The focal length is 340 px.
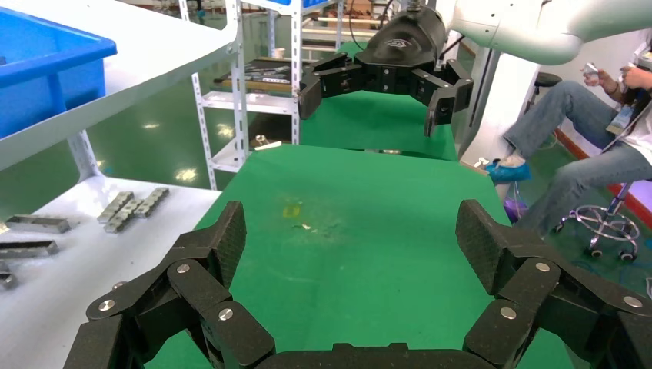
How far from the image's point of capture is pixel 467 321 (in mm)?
408

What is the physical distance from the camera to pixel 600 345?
0.310 ft

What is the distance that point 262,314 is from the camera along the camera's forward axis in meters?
0.402

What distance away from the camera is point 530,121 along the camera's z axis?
133.7cm

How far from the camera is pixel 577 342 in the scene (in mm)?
100

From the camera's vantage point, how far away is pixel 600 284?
3.83 inches
